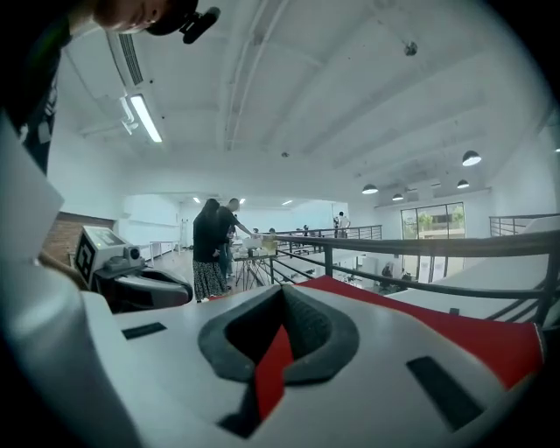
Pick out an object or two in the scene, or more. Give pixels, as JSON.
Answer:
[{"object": "desk", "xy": [254, 261]}]

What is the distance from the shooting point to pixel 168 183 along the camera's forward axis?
2947mm

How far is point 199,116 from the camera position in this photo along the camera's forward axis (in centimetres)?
215.1

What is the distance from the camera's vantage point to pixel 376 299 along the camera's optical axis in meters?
0.522

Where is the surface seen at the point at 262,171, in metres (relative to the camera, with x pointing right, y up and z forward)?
(-0.562, 1.490, 3.884)

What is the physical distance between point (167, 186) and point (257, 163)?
107.00 inches

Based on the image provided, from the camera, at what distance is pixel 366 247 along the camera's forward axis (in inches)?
29.82

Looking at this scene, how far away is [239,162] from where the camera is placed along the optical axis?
3.612m

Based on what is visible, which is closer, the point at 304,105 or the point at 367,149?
the point at 304,105

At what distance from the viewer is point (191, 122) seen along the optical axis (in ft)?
7.295

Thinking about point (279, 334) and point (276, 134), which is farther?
point (276, 134)

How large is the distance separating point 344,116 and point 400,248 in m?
3.426

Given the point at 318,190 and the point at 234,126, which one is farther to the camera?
the point at 318,190

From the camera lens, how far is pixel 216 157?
335.9cm

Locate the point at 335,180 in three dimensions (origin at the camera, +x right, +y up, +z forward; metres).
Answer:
(2.194, 1.545, 4.895)

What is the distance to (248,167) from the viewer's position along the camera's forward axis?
3.729 m

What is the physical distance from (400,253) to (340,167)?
5.107m

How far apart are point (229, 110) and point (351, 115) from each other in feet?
9.068
